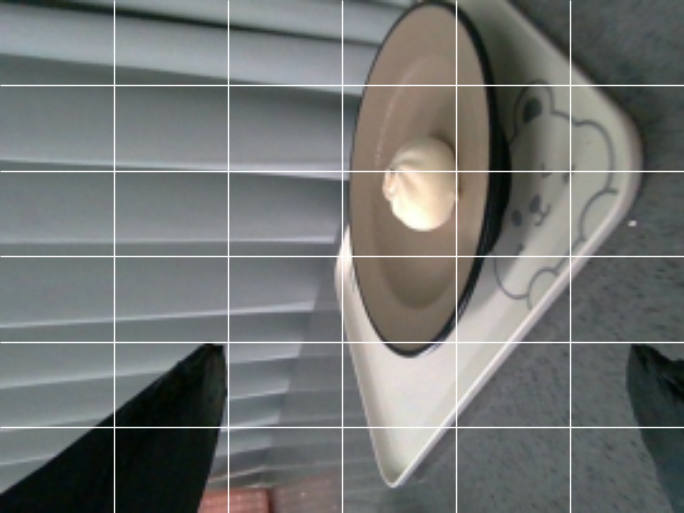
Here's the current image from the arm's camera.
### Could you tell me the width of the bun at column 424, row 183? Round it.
5 cm

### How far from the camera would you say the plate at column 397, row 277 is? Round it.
37 cm

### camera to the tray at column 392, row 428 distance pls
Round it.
45 cm

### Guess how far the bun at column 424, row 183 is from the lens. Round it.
30 cm

